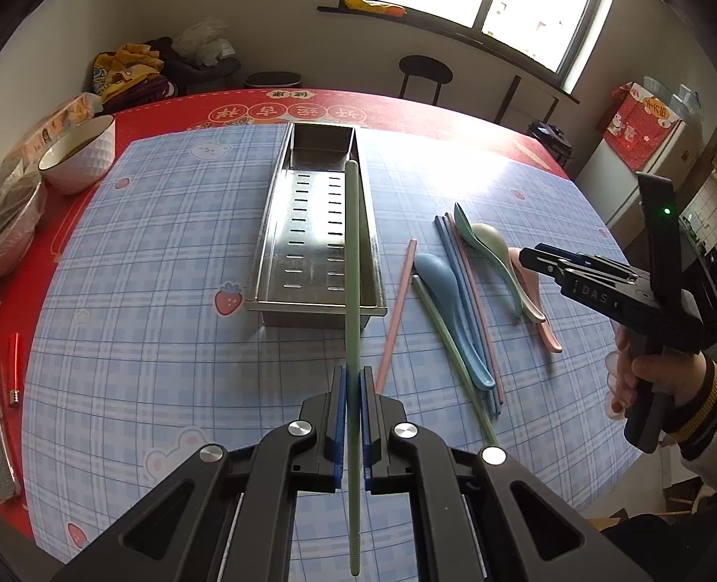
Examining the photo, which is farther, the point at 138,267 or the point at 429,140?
the point at 429,140

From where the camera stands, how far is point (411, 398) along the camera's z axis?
20.9 cm

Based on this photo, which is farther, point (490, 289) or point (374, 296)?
point (490, 289)

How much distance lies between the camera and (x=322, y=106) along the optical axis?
46.6 cm

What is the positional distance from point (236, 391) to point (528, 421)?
0.25 m

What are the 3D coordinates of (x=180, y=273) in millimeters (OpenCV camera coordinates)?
(-162, -18, 227)

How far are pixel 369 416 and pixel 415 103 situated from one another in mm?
691

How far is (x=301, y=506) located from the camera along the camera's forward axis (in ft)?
0.49

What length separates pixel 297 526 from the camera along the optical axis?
142 millimetres

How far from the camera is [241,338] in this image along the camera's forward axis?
0.684 ft

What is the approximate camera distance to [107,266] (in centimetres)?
21.2

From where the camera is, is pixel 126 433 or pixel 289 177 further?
pixel 289 177

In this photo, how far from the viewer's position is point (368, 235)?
23.8 centimetres

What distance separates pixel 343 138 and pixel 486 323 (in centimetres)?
29.6

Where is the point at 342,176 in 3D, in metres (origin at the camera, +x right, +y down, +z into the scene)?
(-0.019, -0.142, 0.339)

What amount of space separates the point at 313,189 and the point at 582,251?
1.464 ft

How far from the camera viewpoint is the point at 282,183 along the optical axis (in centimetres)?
29.8
